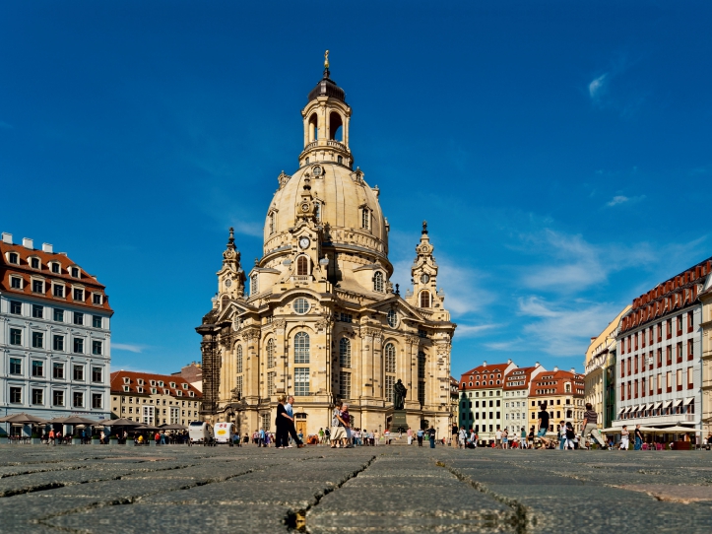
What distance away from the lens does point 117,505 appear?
4.42m

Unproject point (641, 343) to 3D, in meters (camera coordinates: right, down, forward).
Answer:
(25.43, 6.80, 69.10)

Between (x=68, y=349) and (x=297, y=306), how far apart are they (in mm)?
20837

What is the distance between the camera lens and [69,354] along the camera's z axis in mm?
66955

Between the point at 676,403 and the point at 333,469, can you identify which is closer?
the point at 333,469

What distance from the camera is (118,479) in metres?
6.87

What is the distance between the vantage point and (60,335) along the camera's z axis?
219ft

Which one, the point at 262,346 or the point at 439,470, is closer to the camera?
the point at 439,470

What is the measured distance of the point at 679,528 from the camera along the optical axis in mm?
3465

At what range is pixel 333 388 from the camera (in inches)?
2964

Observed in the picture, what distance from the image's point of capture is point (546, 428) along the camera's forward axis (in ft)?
109

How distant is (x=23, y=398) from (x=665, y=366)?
172 feet

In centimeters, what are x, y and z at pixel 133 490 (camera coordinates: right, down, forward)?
(-152, 153, 535)

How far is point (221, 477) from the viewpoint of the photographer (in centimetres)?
705

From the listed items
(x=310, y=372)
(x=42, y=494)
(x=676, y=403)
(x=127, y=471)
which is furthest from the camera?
(x=310, y=372)

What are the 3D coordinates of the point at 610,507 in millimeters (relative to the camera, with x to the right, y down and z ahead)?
(1351, 1281, 4130)

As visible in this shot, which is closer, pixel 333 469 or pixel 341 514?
pixel 341 514

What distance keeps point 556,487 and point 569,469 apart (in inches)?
162

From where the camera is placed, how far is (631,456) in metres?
19.4

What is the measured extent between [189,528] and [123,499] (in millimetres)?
1330

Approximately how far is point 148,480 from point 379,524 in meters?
3.50

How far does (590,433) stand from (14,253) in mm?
51218

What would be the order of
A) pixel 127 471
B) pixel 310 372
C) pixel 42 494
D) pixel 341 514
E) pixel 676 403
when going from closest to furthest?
pixel 341 514 → pixel 42 494 → pixel 127 471 → pixel 676 403 → pixel 310 372
